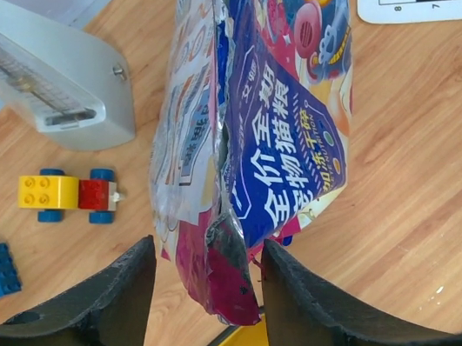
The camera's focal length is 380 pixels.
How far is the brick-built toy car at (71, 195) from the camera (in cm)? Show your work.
Actual span ≈ 10.2 cm
Endpoints: (18, 195), (122, 196)
Span in pixels = √((122 − 18)² + (196 − 195)²) = 104 px
Distance from the camera = focal length × actual span / span in pixels = 380 × 10.2 / 104 = 37.3 cm
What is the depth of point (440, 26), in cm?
38.9
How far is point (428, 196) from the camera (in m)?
0.383
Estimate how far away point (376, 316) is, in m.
0.079
